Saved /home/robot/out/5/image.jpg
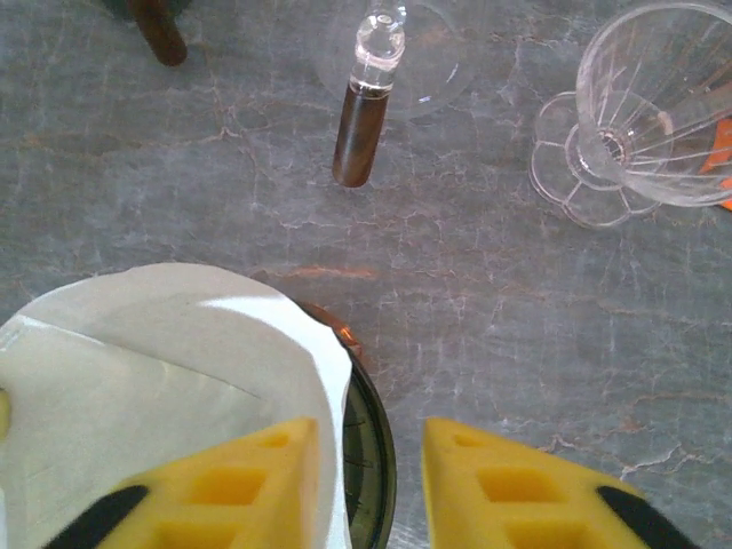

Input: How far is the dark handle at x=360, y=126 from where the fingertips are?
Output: The dark handle at x=360, y=126 is 0.165 m away.
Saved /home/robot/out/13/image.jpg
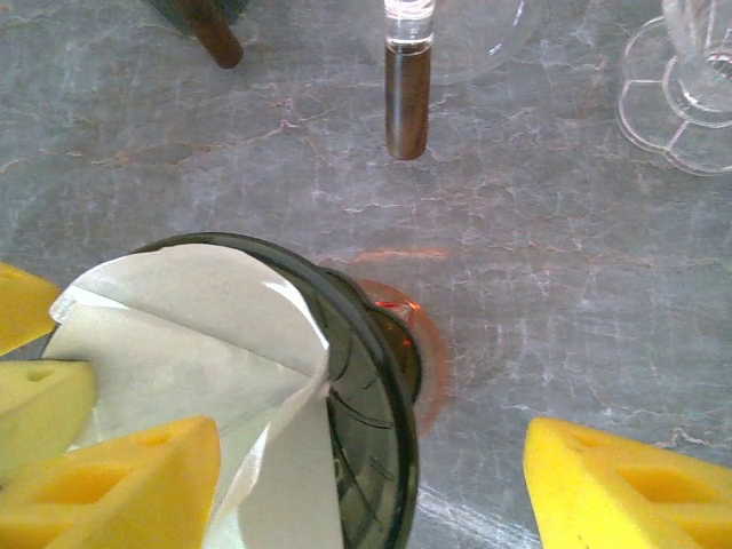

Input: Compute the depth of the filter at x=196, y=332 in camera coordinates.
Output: It's 0.109 m away.
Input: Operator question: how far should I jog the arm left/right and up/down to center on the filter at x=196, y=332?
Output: 0.043 m to the left and 0.011 m up, roughly.
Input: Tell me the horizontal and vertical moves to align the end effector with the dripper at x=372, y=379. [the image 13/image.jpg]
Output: Needs 0.000 m to the left and 0.009 m up to point at the dripper at x=372, y=379.
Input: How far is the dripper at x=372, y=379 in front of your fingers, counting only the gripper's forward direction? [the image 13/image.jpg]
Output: 0.009 m in the pointing direction.
